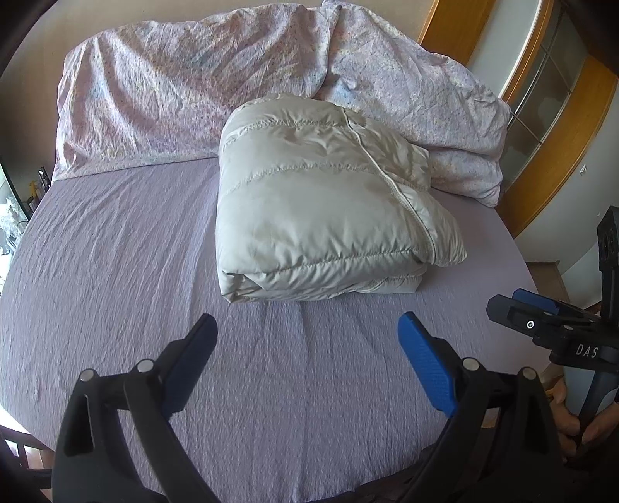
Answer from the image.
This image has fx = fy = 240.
Roughly how far is pixel (305, 120) from pixel (436, 156) in the actual scene?
Answer:
38.0 centimeters
Roughly how far is pixel (304, 88) from pixel (175, 177) in the actual scene?
Answer:
27.8 centimeters
Roughly how far is pixel (183, 349) from pixel (423, 210) in the actual scene?
Answer:
24.4 centimeters
Work out which of pixel (183, 349) and pixel (175, 177) is closer to the camera.
Answer:
Pixel (183, 349)
Say which is more distant from the camera: pixel (304, 88) or pixel (332, 352).
Answer:
Pixel (304, 88)
Is pixel (305, 120) or pixel (436, 156) the nearer one?
Answer:
Pixel (305, 120)
Could you estimate how far pixel (423, 210) is from the camera?
Answer:
23.1 centimeters
